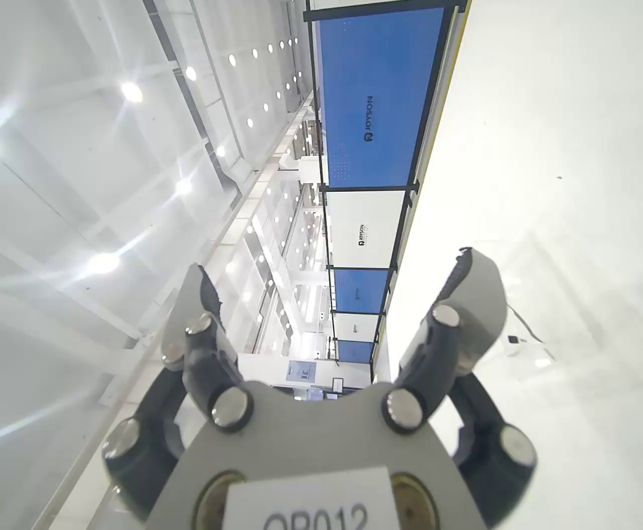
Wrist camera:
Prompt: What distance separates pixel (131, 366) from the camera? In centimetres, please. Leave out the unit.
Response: 353

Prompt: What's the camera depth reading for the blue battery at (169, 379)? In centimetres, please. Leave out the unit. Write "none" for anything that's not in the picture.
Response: none

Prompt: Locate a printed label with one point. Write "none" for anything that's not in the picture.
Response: (306, 496)

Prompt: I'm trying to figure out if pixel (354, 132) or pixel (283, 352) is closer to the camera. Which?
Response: pixel (354, 132)

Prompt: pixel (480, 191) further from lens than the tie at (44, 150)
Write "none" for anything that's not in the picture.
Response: none

